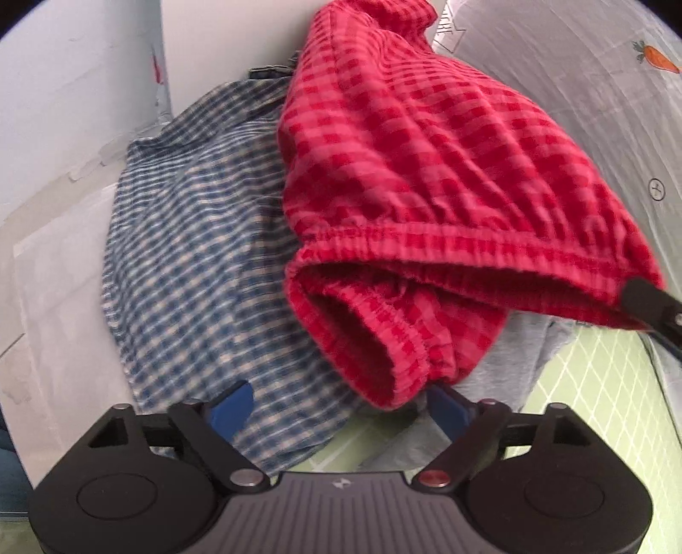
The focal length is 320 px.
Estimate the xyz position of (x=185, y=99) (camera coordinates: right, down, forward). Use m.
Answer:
(-0.155, -0.188, 0.198)

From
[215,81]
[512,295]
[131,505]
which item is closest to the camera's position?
[131,505]

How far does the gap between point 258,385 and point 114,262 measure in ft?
0.477

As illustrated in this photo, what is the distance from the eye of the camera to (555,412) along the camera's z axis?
80mm

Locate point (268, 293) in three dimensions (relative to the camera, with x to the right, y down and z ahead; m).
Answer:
(-0.051, -0.008, 0.171)

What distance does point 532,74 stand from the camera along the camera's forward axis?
0.305 meters

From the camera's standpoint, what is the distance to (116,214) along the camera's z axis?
0.196 m

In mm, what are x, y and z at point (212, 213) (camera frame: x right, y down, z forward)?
(-91, -60, 173)

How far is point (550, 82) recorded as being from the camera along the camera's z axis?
0.961 ft

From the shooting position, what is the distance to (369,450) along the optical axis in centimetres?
19.1

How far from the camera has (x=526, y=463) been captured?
0.058 metres

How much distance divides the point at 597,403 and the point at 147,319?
44.0 cm

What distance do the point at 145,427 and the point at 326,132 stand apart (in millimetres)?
148

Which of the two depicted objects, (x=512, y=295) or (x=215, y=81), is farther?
(x=215, y=81)

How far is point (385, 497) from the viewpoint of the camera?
0.053 m

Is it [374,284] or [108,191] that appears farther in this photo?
[108,191]

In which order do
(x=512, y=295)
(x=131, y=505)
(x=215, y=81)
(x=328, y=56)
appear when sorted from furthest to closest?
1. (x=215, y=81)
2. (x=328, y=56)
3. (x=512, y=295)
4. (x=131, y=505)

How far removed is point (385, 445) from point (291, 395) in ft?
0.228

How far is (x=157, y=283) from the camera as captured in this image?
159 millimetres

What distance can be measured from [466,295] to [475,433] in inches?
2.88

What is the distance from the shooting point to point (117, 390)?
159 mm

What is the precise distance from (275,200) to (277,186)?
1.3 centimetres

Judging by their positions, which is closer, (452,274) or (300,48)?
(452,274)
